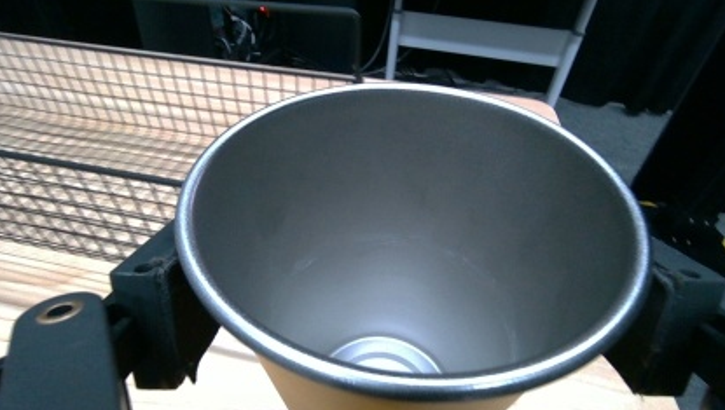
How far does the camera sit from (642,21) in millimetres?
1621

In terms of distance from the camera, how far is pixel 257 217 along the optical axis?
9.1 centimetres

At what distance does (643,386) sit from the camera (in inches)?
2.78

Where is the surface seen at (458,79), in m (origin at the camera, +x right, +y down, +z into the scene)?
(0.507, -0.665, 2.006)

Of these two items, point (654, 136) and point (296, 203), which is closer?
point (296, 203)

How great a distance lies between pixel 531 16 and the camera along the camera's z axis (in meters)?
1.780

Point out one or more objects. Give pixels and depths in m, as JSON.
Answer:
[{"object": "steel cup", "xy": [409, 248], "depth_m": 0.126}]

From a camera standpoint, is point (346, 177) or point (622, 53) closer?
point (346, 177)

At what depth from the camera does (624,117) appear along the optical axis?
179.1cm

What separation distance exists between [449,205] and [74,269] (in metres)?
0.232

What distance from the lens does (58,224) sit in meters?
0.251

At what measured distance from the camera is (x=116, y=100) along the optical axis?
0.385 meters

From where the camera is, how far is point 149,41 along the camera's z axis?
1.275 metres

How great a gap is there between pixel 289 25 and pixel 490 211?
204.9 cm

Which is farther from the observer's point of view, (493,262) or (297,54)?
(297,54)

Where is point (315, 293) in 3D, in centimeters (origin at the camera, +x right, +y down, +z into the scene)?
(-1.5, 2.8, 12.0)

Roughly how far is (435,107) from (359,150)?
0.92 inches
